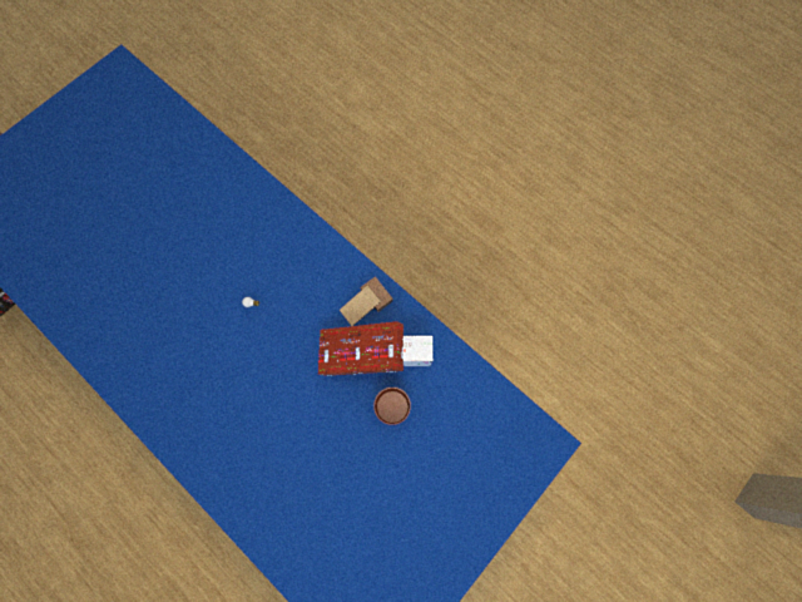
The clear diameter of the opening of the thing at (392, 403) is 7.3 cm.
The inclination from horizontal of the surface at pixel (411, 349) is 0 degrees.
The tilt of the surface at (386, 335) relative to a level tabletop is 25 degrees.
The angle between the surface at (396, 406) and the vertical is 90 degrees.
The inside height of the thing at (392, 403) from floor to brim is 3.3 cm.
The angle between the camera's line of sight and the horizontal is 74 degrees.
